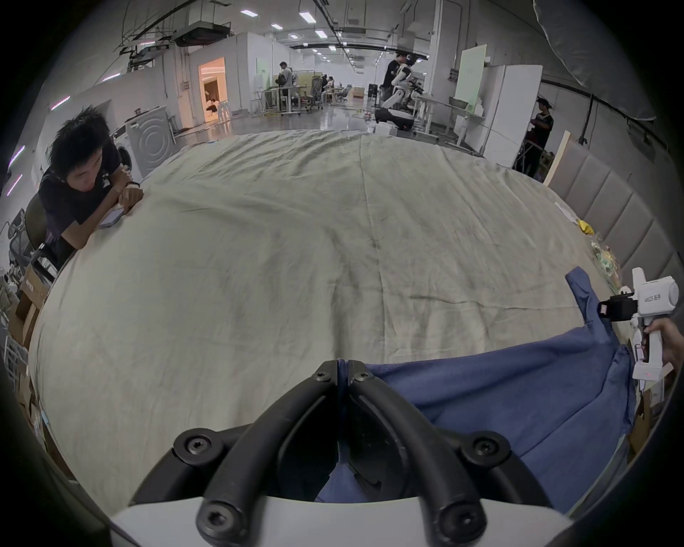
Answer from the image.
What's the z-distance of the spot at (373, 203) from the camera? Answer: 30.9 cm.
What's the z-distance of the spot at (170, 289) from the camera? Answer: 18.7 cm.
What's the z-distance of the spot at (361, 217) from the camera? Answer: 28.1 cm.
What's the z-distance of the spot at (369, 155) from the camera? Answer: 47.4 cm.
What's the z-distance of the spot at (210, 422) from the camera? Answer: 11.2 cm.
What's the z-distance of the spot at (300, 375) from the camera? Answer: 14.8 cm.
